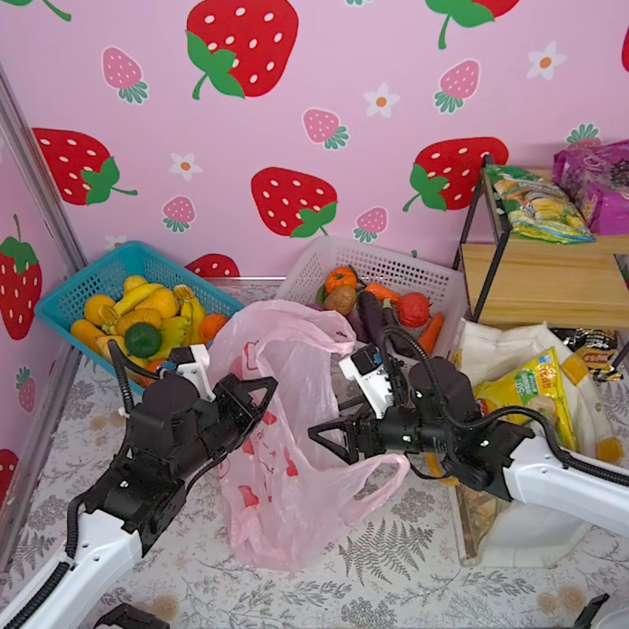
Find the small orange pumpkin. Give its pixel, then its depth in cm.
(339, 277), 118.6 cm
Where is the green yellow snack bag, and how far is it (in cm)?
(537, 210), 79.9 cm
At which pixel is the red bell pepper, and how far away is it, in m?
(414, 310), 1.109 m
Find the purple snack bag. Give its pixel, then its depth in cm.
(621, 187), 80.2 cm
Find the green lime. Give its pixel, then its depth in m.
(143, 340), 1.011 m
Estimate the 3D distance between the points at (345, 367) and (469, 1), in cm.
60.3
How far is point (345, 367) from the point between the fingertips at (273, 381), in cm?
11.4
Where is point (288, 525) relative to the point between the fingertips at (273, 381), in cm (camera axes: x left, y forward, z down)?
-2.0, 1.7, 20.9
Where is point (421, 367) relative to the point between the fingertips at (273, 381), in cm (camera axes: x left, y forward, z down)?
-18.8, -10.5, -2.5
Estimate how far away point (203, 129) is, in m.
0.994
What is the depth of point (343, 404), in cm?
77.1
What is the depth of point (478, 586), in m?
0.826
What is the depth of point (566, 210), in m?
0.819
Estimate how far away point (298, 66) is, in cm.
91.7
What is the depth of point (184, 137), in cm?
101.7
